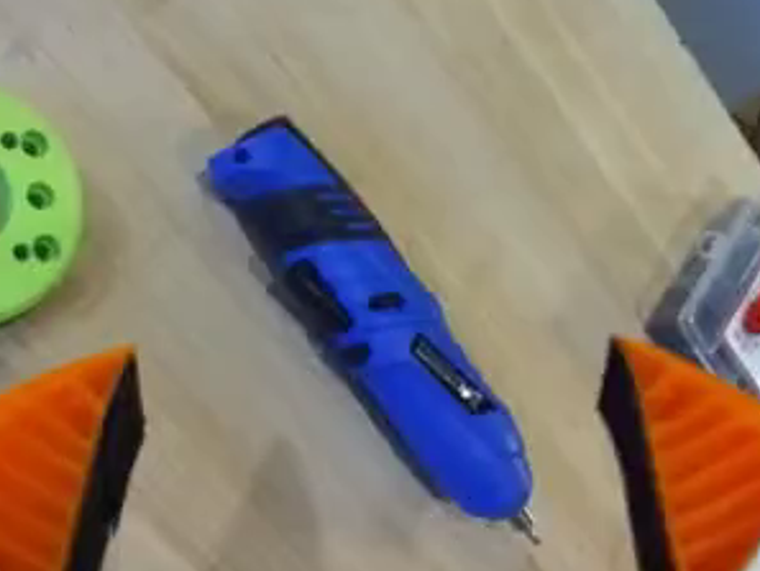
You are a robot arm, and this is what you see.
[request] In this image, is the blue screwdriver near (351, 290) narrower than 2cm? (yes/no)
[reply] No
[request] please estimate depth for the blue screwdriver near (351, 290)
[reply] Somewhere near 38.1cm.
